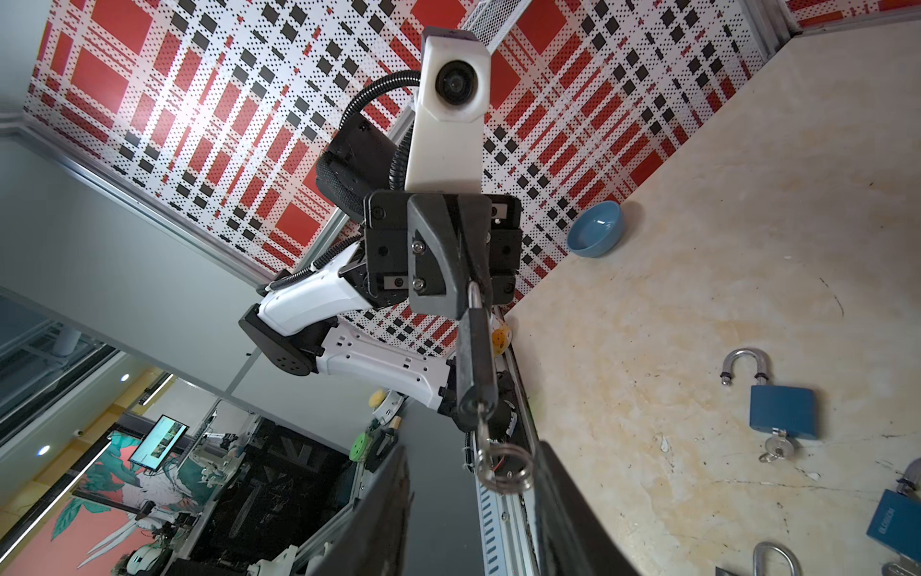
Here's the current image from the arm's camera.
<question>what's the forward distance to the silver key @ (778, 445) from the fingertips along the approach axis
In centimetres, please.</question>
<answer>13.0 cm.</answer>
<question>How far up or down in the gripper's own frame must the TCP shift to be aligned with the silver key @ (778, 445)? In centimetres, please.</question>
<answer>Down 16.3 cm.</answer>
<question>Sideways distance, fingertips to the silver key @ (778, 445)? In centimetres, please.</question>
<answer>Right 28.0 cm.</answer>
